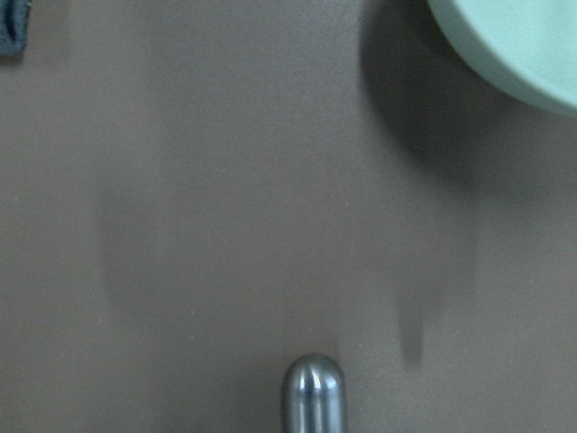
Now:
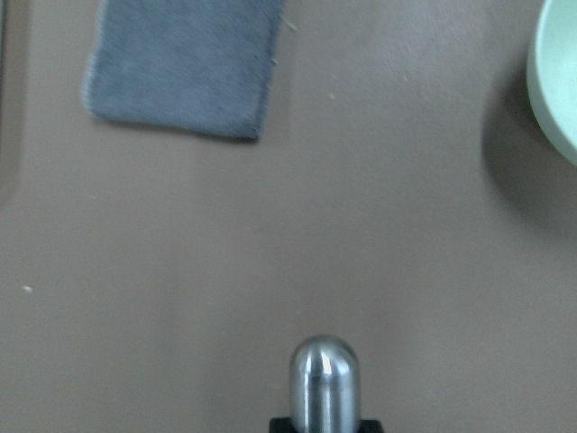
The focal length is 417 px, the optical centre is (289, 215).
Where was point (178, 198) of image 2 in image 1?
out of view
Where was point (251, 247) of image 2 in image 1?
out of view
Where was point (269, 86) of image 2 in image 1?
out of view
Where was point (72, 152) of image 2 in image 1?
out of view
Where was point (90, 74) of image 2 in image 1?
out of view
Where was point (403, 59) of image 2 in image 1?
out of view
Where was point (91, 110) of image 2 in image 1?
out of view
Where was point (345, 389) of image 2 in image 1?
moved
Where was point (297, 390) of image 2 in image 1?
moved
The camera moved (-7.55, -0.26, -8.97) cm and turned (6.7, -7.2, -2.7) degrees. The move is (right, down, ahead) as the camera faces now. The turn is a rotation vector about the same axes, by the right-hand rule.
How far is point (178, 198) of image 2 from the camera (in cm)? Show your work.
Same point in image 1: out of view, so can't triangulate
Estimated depth ~ 28.4 cm
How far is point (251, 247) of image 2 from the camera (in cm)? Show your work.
Same point in image 1: out of view, so can't triangulate
Estimated depth ~ 27.4 cm
